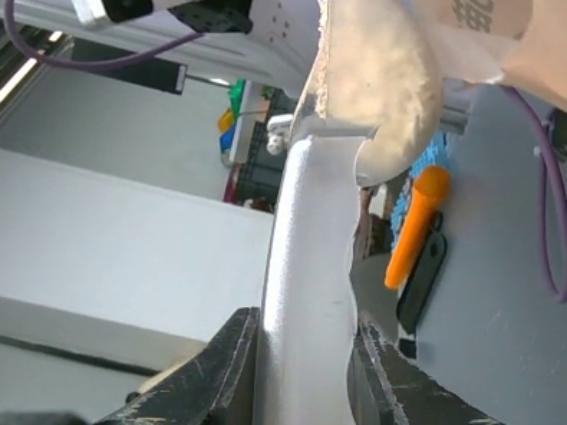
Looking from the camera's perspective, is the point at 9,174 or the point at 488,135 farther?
the point at 9,174

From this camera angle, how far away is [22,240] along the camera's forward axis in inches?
101.94

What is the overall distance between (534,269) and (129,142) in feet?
10.39

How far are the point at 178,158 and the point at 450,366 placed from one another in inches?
115.91

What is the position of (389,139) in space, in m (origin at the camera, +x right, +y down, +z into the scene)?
(0.031, -0.021, 0.163)

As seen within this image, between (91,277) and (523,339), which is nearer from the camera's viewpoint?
(523,339)

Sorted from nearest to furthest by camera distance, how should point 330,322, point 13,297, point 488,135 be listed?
point 330,322 < point 488,135 < point 13,297

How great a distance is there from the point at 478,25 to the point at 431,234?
1.889 ft

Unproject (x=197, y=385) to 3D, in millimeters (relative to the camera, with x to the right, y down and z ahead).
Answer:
(-14, 29, 92)

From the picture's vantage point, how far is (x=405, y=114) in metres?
0.16

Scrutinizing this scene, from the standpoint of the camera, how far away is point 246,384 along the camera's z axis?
102 mm

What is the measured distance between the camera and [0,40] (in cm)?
337.8

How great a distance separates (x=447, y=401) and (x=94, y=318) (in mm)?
2517

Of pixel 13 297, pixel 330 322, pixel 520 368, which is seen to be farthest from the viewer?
pixel 13 297

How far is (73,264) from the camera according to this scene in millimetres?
2554

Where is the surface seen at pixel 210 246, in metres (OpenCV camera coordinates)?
(-0.356, 0.168, 2.792)

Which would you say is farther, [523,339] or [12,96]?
[12,96]

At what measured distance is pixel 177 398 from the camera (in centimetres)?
8.7

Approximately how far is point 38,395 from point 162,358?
0.56 metres

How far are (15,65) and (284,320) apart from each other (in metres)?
3.85

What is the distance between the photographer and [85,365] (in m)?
2.60

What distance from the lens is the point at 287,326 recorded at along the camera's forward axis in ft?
0.40

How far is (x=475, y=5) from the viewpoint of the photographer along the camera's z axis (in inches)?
8.79
